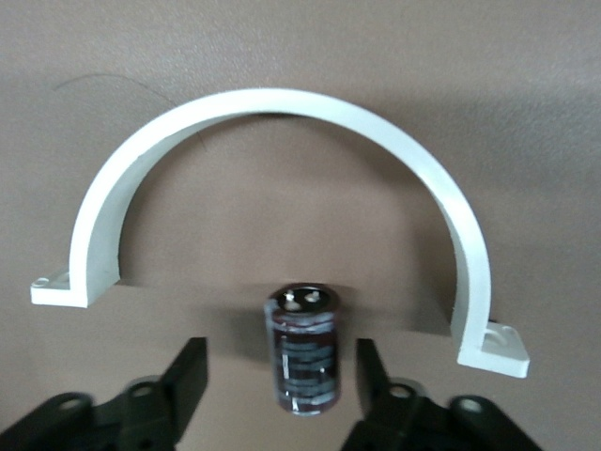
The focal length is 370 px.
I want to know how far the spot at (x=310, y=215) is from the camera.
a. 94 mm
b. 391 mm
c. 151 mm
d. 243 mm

c

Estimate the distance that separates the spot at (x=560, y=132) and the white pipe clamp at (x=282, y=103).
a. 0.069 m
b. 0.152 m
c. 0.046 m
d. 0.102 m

d

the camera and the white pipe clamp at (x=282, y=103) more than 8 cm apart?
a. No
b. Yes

b

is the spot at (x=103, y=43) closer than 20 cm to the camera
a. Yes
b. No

a

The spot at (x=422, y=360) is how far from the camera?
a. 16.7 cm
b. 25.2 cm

a

